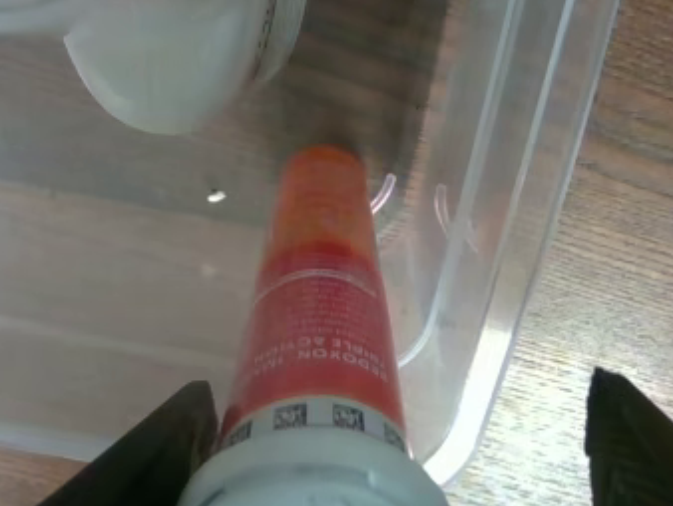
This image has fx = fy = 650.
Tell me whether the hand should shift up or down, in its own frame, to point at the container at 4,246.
down
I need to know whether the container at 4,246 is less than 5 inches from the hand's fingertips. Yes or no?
no
